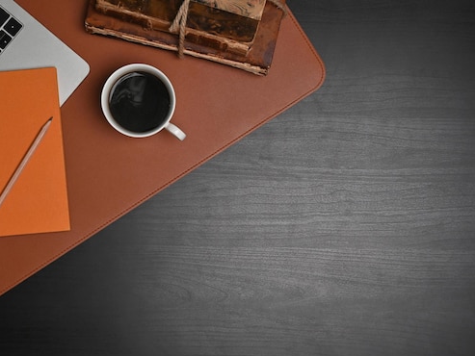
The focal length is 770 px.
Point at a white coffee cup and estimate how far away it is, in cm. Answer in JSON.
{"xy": [139, 99], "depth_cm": 96.4}
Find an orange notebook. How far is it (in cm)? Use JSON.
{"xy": [1, 148], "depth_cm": 96.4}
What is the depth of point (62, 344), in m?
1.171
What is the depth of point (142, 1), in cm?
93.6
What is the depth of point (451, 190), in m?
1.174
